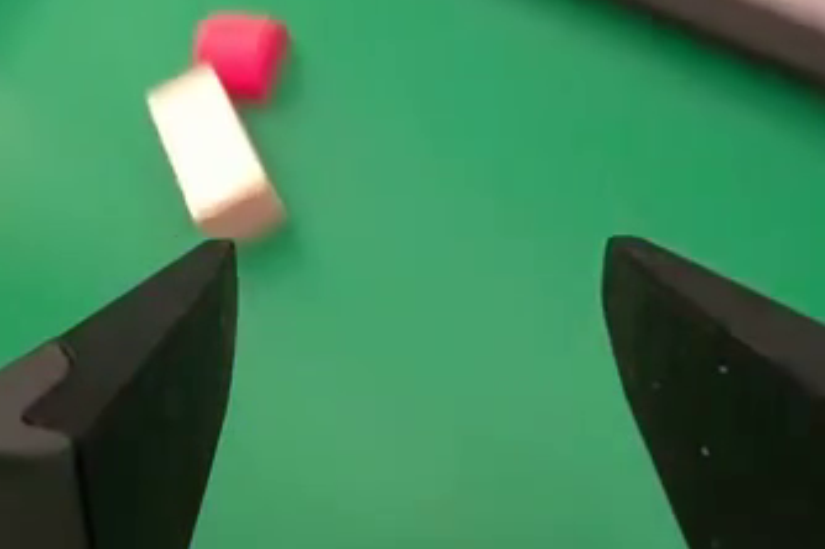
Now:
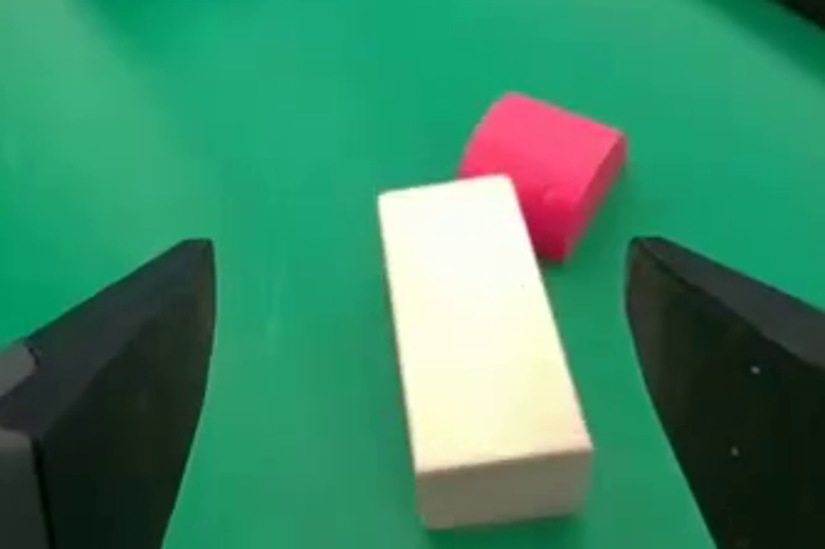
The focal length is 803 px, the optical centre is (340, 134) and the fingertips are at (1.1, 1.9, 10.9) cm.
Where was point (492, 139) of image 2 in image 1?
[204, 43]
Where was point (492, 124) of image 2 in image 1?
[203, 34]
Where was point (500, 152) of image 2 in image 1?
[209, 48]
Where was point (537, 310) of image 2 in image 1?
[234, 130]
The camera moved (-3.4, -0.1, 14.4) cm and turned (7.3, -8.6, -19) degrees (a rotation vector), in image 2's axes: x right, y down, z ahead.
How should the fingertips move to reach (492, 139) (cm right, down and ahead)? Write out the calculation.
Match in image 1: (204, 43)
Lens distortion: small
With the camera's turn undone = (204, 43) rotated by (-7.3, 8.6, 19) degrees = (344, 126)
Disparity in x = 344 - 492 = -148 px
Pixels from centre = 344 - 340 = 4 px
Depth = (focal length * move right - pixels from centre * move ahead) / disparity = (803 * (-3.4) - 4 * 14.4) / (-148) = (-2730.2 - 57.6) / (-148) = -2787.8 / (-148) = 18.8 cm
Right of the camera = (x - centre x) * depth / focal length = (492 - 340) * 18.8 / 803 = 3.6 cm
Down from the camera = (y - centre y) * depth / focal length = (139 - 134) * 18.8 / 803 = 0.1 cm
Offset = (right, down, depth) - fingertips = (3.6, 0.1, 18.8) - (1.1, 1.9, 10.9) = (2.5, -1.8, 7.9) cm
Is that point where the fingertips would close? no
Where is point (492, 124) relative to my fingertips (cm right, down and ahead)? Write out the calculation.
Match in image 1: (203, 34)
Lens distortion: small
With the camera's turn undone = (203, 34) rotated by (-7.3, 8.6, 19) degrees = (346, 117)
Disparity in x = 346 - 492 = -146 px
Pixels from centre = 346 - 340 = 6 px
Depth = (focal length * move right - pixels from centre * move ahead) / disparity = (803 * (-3.4) - 6 * 14.4) / (-146) = (-2730.2 - 86.4) / (-146) = -2816.6 / (-146) = 19.3 cm
Right of the camera = (x - centre x) * depth / focal length = (492 - 340) * 19.3 / 803 = 3.7 cm
Down from the camera = (y - centre y) * depth / focal length = (124 - 134) * 19.3 / 803 = -0.2 cm
Offset = (right, down, depth) - fingertips = (3.7, -0.2, 19.3) - (1.1, 1.9, 10.9) = (2.6, -2.1, 8.4) cm
Is that point where the fingertips would close? no
